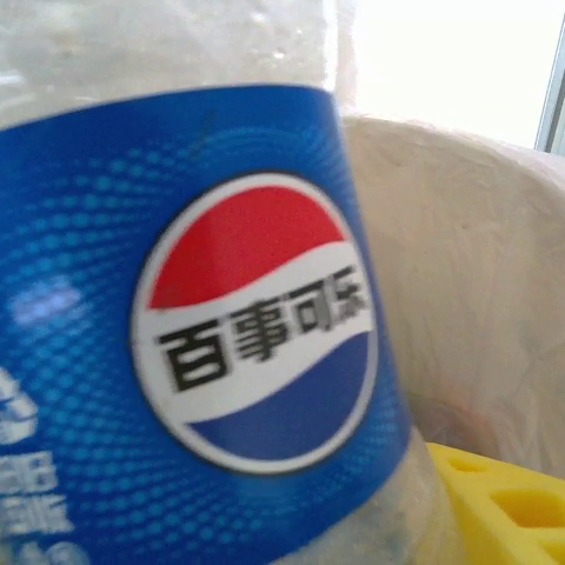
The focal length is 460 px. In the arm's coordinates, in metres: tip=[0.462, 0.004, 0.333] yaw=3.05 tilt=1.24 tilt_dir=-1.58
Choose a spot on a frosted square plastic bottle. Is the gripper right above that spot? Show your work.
Frosted square plastic bottle: pixel (117, 212)
Where the gripper would land: (252, 465)
Gap right in the image ≈ 0.000 m
Gap up in the image ≈ 0.000 m
Image right, in the arm's axes = (cos(yaw), sin(yaw)) = (cos(3.05), sin(3.05)) = (-0.996, 0.091)
Image up, in the arm's axes = (-sin(yaw), cos(yaw)) = (-0.091, -0.996)
Move = gap right × image right + gap up × image up = 0.000 × (-0.996, 0.091) + 0.000 × (-0.091, -0.996) = (0.000, 0.000) m
Target = tip + move = (0.462, 0.004) + (0.000, 0.000) = (0.462, 0.004) m
Distance to move = √(0.000² + 0.000²) = 0.000 m
Lined up (within 0.02 m)? 0.000 < 0.02, so yes
